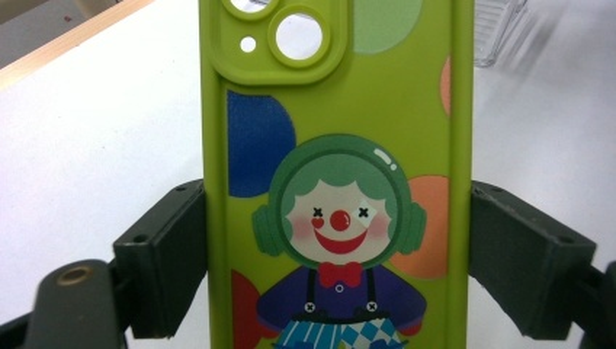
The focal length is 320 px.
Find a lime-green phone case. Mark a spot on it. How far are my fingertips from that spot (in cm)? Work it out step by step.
Where the fingertips would meet: pixel (334, 195), depth ≈ 11.4 cm
Lime-green phone case: pixel (336, 76), depth ≈ 7.9 cm
Ahead = object depth - fingertip depth = 7.9 - 11.4 = -3.5 cm
Right of the fingertips ≈ -0.3 cm
Down from the fingertips ≈ -3.2 cm
Total distance = √(ahead² + right² + down²) = √((-3.5)² + (-0.3)² + (-3.2)²) = 4.8 cm
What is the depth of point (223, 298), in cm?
8.4
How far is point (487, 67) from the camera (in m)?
0.24
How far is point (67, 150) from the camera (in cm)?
24.3
